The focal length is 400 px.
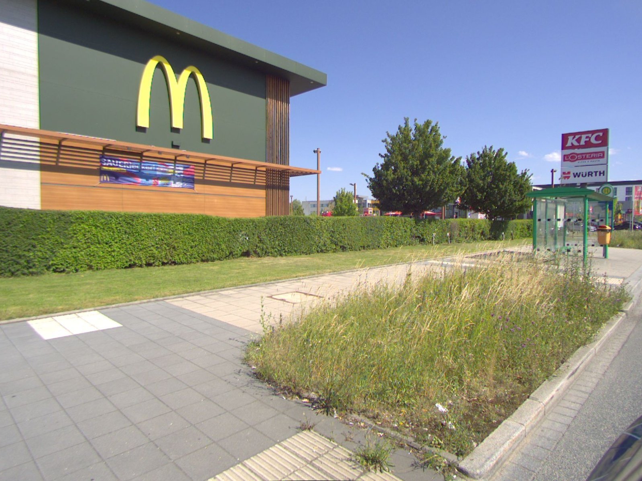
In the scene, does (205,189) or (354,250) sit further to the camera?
(205,189)

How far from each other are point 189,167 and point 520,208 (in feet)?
70.3

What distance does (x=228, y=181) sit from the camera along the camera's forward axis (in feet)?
63.1

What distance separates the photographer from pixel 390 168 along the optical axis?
19.9 m

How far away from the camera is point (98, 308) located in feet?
20.2

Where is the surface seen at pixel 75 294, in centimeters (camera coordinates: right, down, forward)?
(-439, 92, 707)

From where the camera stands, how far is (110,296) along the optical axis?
22.8 ft

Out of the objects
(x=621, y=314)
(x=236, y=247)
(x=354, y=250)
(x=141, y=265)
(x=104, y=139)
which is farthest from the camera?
(x=354, y=250)

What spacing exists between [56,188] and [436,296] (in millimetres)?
14090

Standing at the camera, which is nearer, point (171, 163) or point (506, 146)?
point (171, 163)

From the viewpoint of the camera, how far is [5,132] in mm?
12868

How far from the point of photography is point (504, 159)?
26.9 meters

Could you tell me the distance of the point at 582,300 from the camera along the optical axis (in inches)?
249

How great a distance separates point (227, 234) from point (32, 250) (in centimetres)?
500

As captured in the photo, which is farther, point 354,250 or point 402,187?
point 402,187

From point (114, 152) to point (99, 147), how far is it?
1.89 feet

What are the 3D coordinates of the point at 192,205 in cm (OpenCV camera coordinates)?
(-581, -153, 1792)

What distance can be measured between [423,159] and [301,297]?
1514 cm

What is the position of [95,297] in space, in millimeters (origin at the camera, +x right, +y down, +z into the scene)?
(-3856, 939, 6779)

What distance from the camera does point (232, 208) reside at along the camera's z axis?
766 inches

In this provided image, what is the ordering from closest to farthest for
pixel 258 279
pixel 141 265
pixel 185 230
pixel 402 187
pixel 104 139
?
pixel 258 279
pixel 141 265
pixel 185 230
pixel 104 139
pixel 402 187

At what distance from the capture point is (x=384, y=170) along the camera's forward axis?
21.3 m

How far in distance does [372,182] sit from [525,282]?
52.3 ft
